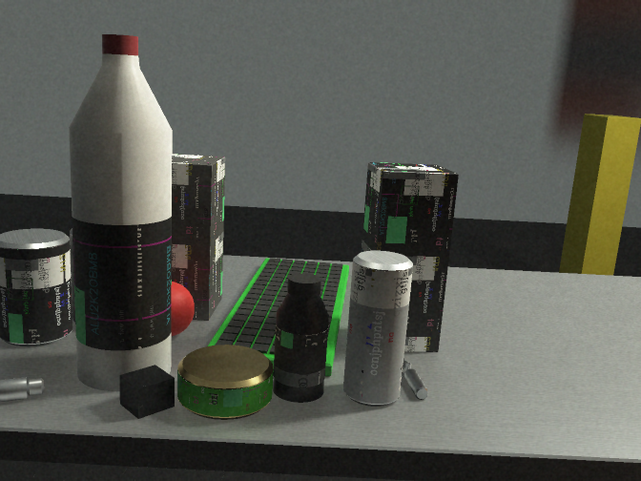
Is the surface at (213,283) farther from the camera than the can at pixel (32,286)? (yes/no)
Yes

how far away is the surface at (599,293) from the camera in this shot
Report lengths in millimeters.
960

I'd like to know how much farther the box at pixel (414,232) is than the surface at (384,282) from where the camera is. Report lengths in millimeters.
122

